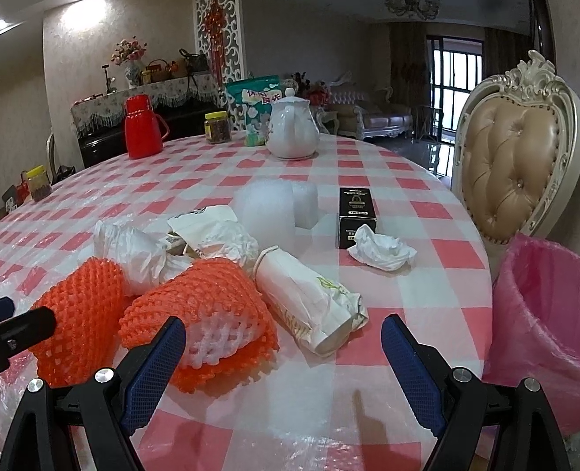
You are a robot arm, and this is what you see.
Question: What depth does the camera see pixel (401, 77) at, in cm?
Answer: 462.8 centimeters

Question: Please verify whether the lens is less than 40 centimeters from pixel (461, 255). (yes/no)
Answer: yes

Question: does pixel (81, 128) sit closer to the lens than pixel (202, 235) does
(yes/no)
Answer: no

